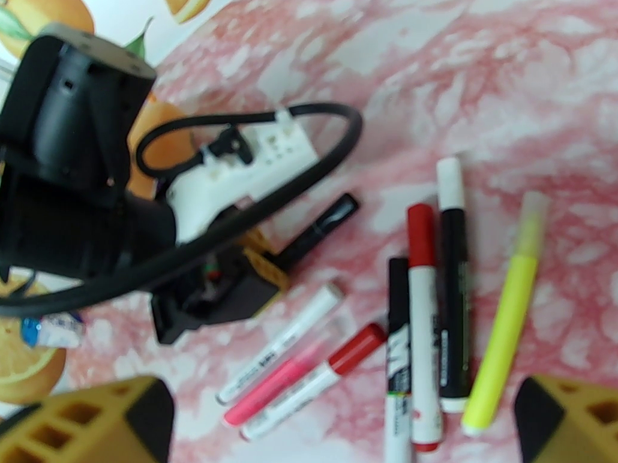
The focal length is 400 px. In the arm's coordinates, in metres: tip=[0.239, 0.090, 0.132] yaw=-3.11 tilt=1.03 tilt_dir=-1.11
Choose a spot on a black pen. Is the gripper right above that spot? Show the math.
Black pen: pixel (455, 310)
Spot straight below the gripper: (486, 386)
Error right in the image ≈ -0.015 m
Error up in the image ≈ 0.042 m
Image right, in the arm's axes = (cos(yaw), sin(yaw)) = (cos(-3.11), sin(-3.11)) = (-1.000, -0.032)
Image up, in the arm's axes = (-sin(yaw), cos(yaw)) = (0.032, -1.000)
Move = error right · image right + error up · image up = -0.015 · (-1.000, -0.032) + 0.042 · (0.032, -1.000) = (0.016, -0.042) m
New position = tip + move = (0.239, 0.090) + (0.016, -0.042) = (0.255, 0.048) m
Length of the move = √(0.016² + (-0.042)²) = 0.045 m
Lined up (within 0.02 m)? 0.045 ≥ 0.02, so no
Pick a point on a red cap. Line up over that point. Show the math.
Red cap: pixel (420, 216)
Spot straight below the gripper: (486, 386)
Error right in the image ≈ -0.030 m
Error up in the image ≈ 0.100 m
Image right, in the arm's axes = (cos(yaw), sin(yaw)) = (cos(-3.11), sin(-3.11)) = (-1.000, -0.032)
Image up, in the arm's axes = (-sin(yaw), cos(yaw)) = (0.032, -1.000)
Move = error right · image right + error up · image up = -0.030 · (-1.000, -0.032) + 0.100 · (0.032, -1.000) = (0.033, -0.099) m
New position = tip + move = (0.239, 0.090) + (0.033, -0.099) = (0.272, -0.009) m
Length of the move = √(0.033² + (-0.099)²) = 0.104 m
Lined up before moving (within 0.02 m)? 0.104 ≥ 0.02, so no
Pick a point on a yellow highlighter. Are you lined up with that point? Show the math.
Yellow highlighter: pixel (519, 284)
Spot straight below the gripper: (486, 386)
Error right in the image ≈ 0.022 m
Error up in the image ≈ 0.050 m
Image right, in the arm's axes = (cos(yaw), sin(yaw)) = (cos(-3.11), sin(-3.11)) = (-1.000, -0.032)
Image up, in the arm's axes = (-sin(yaw), cos(yaw)) = (0.032, -1.000)
Move = error right · image right + error up · image up = 0.022 · (-1.000, -0.032) + 0.050 · (0.032, -1.000) = (-0.020, -0.051) m
New position = tip + move = (0.239, 0.090) + (-0.020, -0.051) = (0.219, 0.039) m
Length of the move = √((-0.020)² + (-0.051)²) = 0.055 m
Lined up (within 0.02 m)? 0.055 ≥ 0.02, so no
